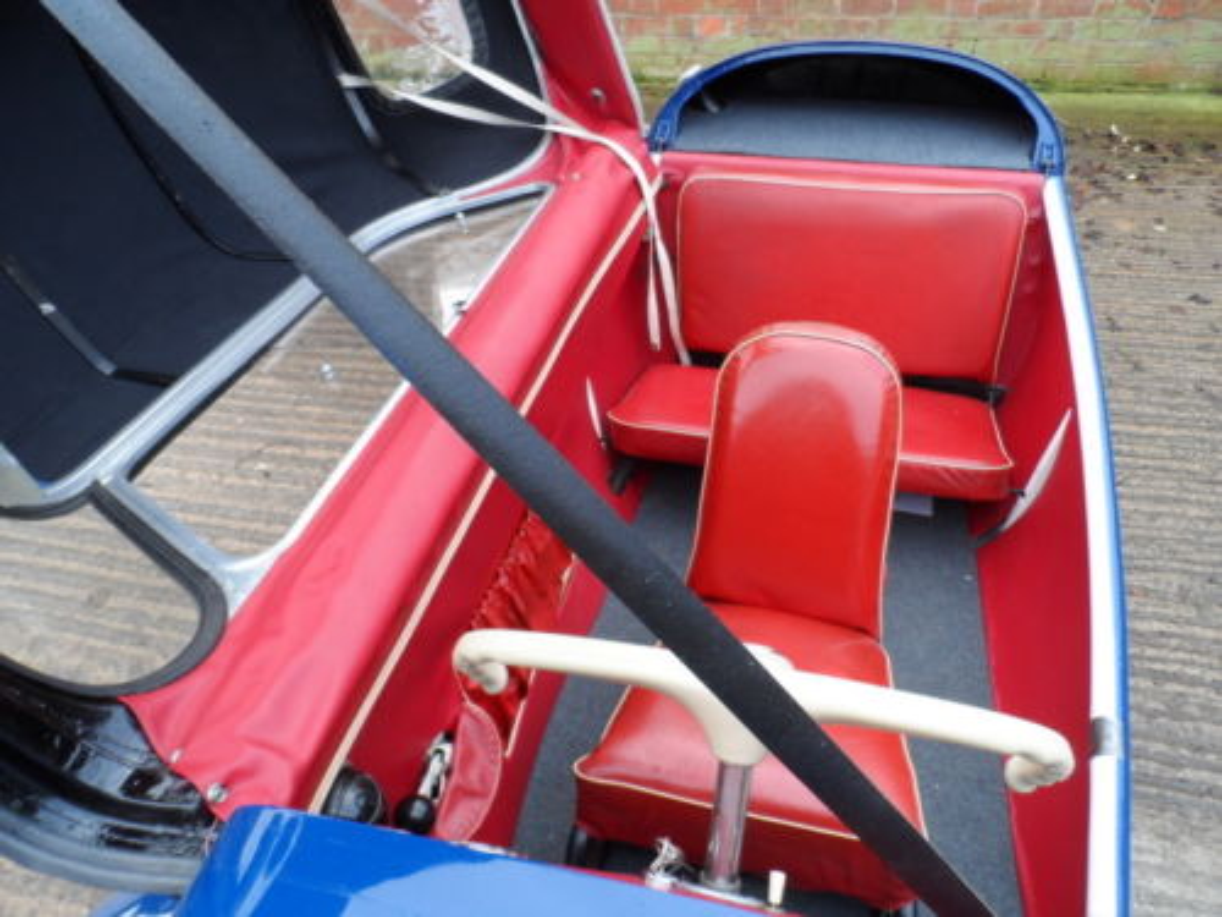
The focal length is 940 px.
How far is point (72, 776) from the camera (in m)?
0.725
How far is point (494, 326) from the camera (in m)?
1.179
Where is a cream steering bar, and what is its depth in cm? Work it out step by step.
Location: (807, 688)
Endpoints: (455, 649), (1071, 751)
Apparent size = √((1071 - 455)² + (751 - 649)²) = 624 px
Actual size ≈ 46.6 cm
Depth = focal length · actual size / apparent size = 940 · 46.6 / 624 = 70.2 cm
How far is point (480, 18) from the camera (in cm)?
139.8
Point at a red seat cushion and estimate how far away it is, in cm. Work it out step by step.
Location: (927, 434)
Endpoints: (614, 409), (1010, 458)
Apparent size = √((1010 - 614)² + (458 - 409)²) = 399 px
Actual size ≈ 60.7 cm
Depth = focal length · actual size / apparent size = 940 · 60.7 / 399 = 143.0 cm
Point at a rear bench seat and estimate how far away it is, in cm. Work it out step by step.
Location: (854, 284)
Endpoints: (683, 294), (1005, 319)
Apparent size = √((1005 - 683)² + (319 - 294)²) = 323 px
Actual size ≈ 50.2 cm
Depth = focal length · actual size / apparent size = 940 · 50.2 / 323 = 146.1 cm
